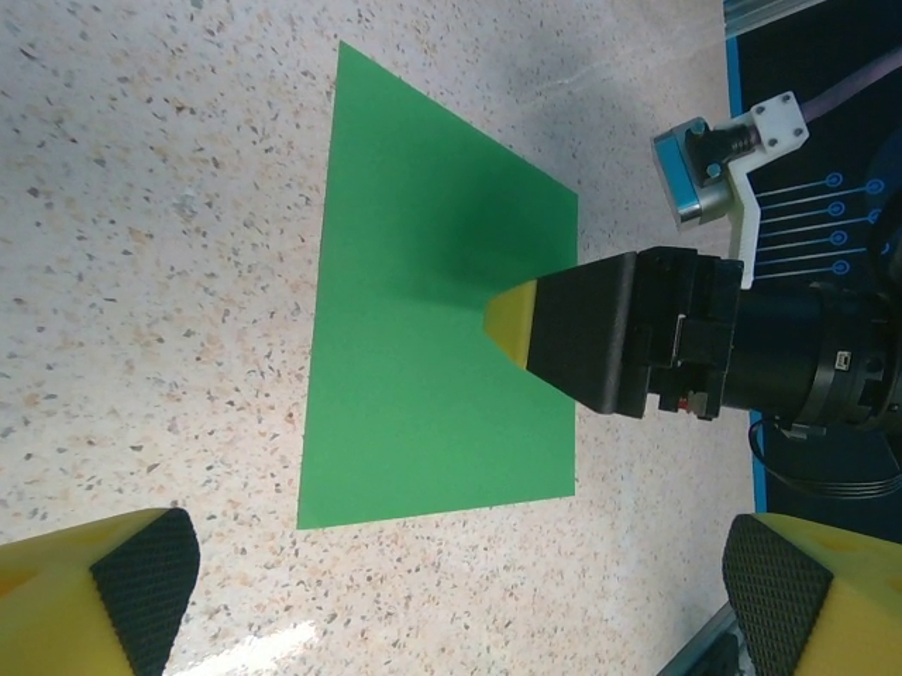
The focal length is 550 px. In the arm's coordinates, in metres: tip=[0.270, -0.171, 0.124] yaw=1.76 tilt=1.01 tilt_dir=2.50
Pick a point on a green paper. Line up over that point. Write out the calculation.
Green paper: at (427, 423)
Where the gripper would land: (177, 481)
Offset right in the picture ≈ 0.109 m
Offset up in the picture ≈ 0.018 m
Picture right, in the arm's axes = (cos(yaw), sin(yaw)) = (cos(1.76), sin(1.76)) = (-0.188, 0.982)
Picture up, in the arm's axes = (-sin(yaw), cos(yaw)) = (-0.982, -0.188)
Move = offset right × picture right + offset up × picture up = 0.109 × (-0.188, 0.982) + 0.018 × (-0.982, -0.188) = (-0.038, 0.104) m
New position = tip + move = (0.270, -0.171) + (-0.038, 0.104) = (0.232, -0.067) m
Distance to move = √((-0.038)² + 0.104²) = 0.111 m
Lined up before moving (within 0.02 m)? 0.111 ≥ 0.02, so no
